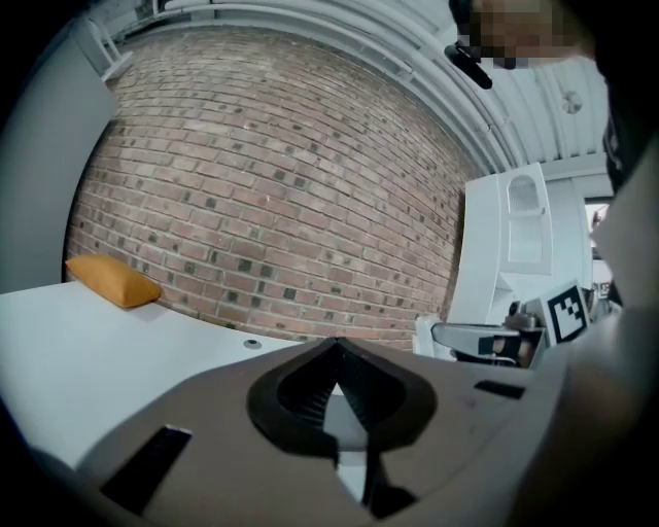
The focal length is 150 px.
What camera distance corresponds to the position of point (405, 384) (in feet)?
0.151

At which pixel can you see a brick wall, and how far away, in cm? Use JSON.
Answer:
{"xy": [277, 196], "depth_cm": 51.7}

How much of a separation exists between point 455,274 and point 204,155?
1514 mm

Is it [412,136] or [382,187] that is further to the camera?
[412,136]

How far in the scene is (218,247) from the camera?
460 millimetres

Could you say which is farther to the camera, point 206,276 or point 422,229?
point 422,229

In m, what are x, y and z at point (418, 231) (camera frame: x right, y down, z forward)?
(0.469, -0.167, 0.759)

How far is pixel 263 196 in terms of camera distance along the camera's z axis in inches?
19.68

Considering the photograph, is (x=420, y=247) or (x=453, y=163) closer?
(x=420, y=247)

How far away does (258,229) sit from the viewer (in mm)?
503

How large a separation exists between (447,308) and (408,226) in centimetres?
67.3

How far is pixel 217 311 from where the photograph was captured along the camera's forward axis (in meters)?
0.464

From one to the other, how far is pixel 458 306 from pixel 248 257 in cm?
112.3

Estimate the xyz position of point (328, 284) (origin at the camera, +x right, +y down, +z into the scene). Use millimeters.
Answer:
(-8, 88, 601)

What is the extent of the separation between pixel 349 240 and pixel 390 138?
0.638 metres

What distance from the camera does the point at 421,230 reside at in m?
0.767

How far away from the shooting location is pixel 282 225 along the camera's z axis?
20.88 inches

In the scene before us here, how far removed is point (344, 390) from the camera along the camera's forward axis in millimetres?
87
